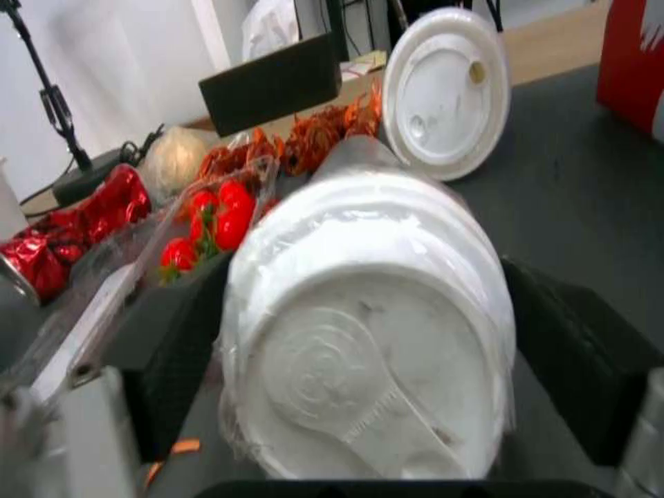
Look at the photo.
Ranking the spot at pixel (615, 381) and the spot at pixel (243, 330) by depth, the farther comes out as the spot at pixel (243, 330).
In terms of distance to the camera, between the spot at pixel (57, 156) and the spot at pixel (181, 57) the larger belongs to the spot at pixel (57, 156).
In this image, the depth of the spot at pixel (248, 383) is roughly ninety-six millimetres.
Looking through the camera, the spot at pixel (440, 348) is about ninety millimetres away.
The spot at pixel (488, 428) is at a depth of ninety-three millimetres.
As the crow flies, the spot at pixel (181, 57) to the spot at pixel (243, 330) is six hundred seventy-seven millimetres.
